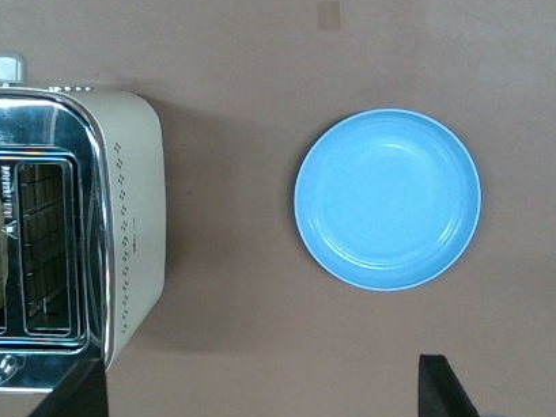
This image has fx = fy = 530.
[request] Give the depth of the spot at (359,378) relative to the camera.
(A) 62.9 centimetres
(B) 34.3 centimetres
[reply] (A) 62.9 centimetres
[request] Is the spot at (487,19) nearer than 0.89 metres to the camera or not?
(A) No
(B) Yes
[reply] (B) Yes
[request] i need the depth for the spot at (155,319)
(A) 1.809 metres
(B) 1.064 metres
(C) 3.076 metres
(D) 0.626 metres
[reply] (D) 0.626 metres
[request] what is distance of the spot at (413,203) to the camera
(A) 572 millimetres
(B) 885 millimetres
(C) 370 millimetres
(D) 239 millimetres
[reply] (A) 572 millimetres
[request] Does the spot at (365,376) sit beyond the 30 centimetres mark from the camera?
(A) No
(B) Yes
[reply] (B) Yes
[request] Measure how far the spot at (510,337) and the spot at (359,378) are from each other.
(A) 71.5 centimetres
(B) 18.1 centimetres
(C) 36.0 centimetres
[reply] (B) 18.1 centimetres
